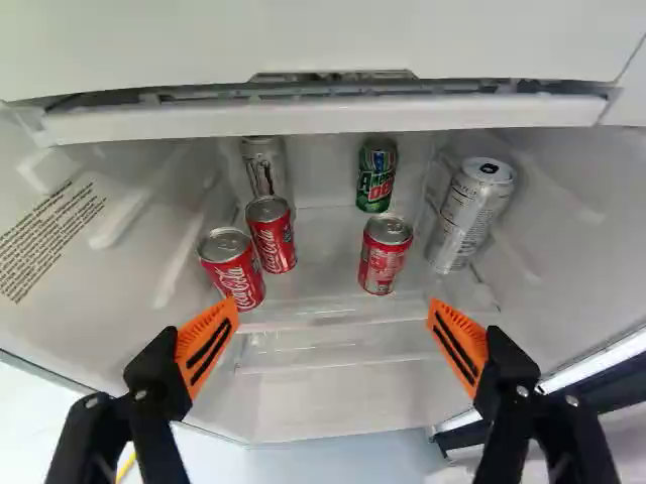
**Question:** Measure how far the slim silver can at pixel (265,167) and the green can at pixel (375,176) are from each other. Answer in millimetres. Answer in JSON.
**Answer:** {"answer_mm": 176}

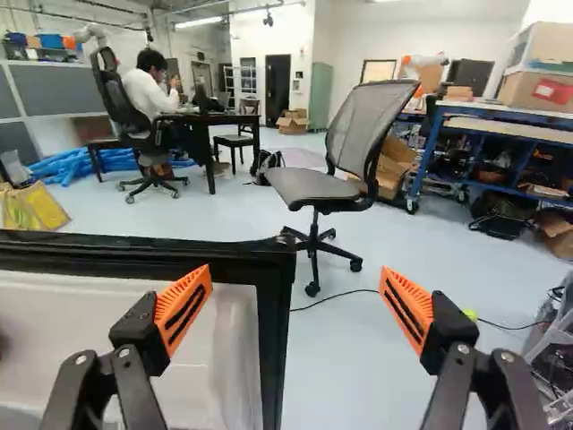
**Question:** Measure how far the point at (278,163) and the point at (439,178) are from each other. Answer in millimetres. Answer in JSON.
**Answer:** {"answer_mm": 1691}

